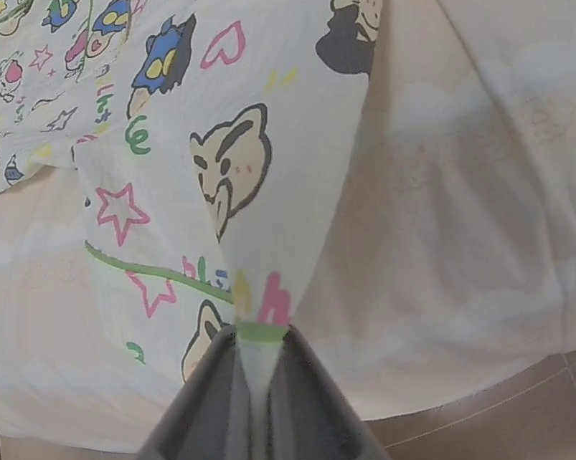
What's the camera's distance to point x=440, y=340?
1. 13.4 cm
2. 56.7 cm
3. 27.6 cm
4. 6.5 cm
1
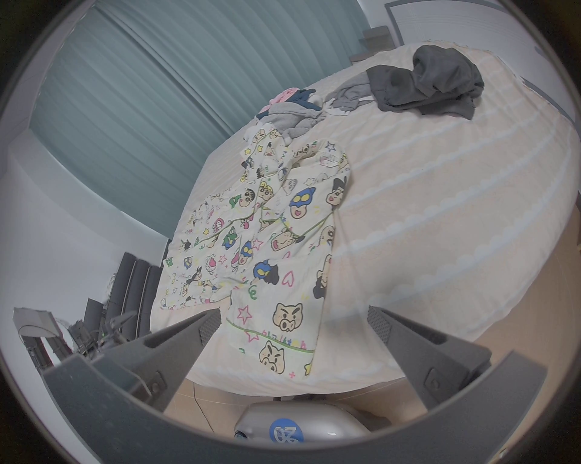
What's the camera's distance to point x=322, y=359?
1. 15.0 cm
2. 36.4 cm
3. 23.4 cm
1
